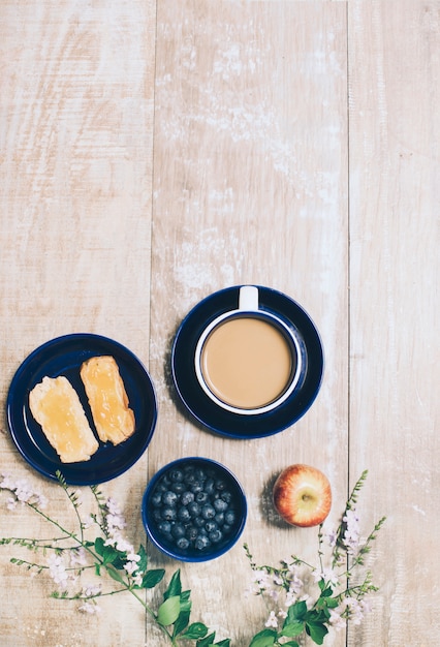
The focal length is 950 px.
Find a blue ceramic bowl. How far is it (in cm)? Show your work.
Pixel: (194, 510)
Opposite edges: (154, 544), (233, 475)
Apparent span = sqrt((233 - 154)**2 + (544 - 475)**2) = 105 px
Actual span ~ 11.8 cm
Distance = focal length * actual span / apparent span = 950 * 11.8 / 105 = 106.8 cm
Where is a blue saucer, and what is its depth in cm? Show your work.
Pixel: (221, 414)
Opposite edges: (171, 370), (323, 362)
Apparent span = sqrt((323 - 171)**2 + (370 - 362)**2) = 152 px
Actual span ~ 17.5 cm
Distance = focal length * actual span / apparent span = 950 * 17.5 / 152 = 109.4 cm
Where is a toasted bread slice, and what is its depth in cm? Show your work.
Pixel: (107, 399)
Opposite edges: (95, 357), (120, 441)
Apparent span = sqrt((120 - 95)**2 + (441 - 357)**2) = 88 px
Actual span ~ 10.1 cm
Distance = focal length * actual span / apparent span = 950 * 10.1 / 88 = 109.0 cm
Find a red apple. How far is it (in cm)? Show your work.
Pixel: (303, 495)
Opposite edges: (290, 465), (314, 525)
Apparent span = sqrt((314 - 290)**2 + (525 - 465)**2) = 65 px
Actual span ~ 7.3 cm
Distance = focal length * actual span / apparent span = 950 * 7.3 / 65 = 106.7 cm
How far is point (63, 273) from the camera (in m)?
1.144
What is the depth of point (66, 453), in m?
1.098
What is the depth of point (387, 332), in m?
1.134
